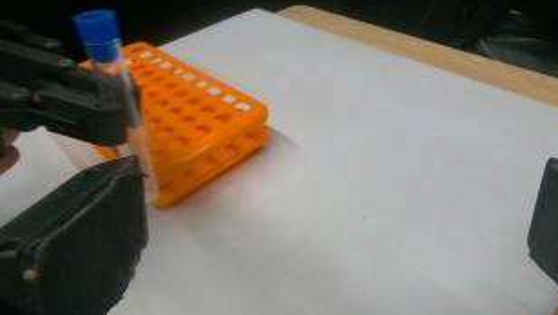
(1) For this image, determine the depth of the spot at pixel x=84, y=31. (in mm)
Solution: approx. 179 millimeters
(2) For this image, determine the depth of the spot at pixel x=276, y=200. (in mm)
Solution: approx. 326 millimeters
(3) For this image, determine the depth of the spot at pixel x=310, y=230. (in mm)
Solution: approx. 298 millimeters
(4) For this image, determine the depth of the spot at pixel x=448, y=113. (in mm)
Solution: approx. 390 millimeters
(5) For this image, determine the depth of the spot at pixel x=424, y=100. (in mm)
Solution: approx. 411 millimeters
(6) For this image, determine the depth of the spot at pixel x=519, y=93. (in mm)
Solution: approx. 437 millimeters
